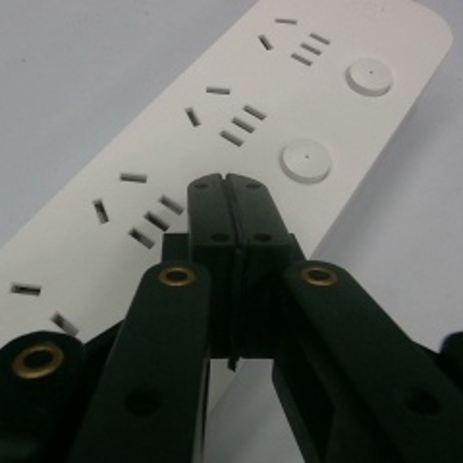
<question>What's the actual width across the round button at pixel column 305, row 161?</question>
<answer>0.015 m</answer>
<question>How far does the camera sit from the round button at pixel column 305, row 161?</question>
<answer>The depth is 0.126 m.</answer>
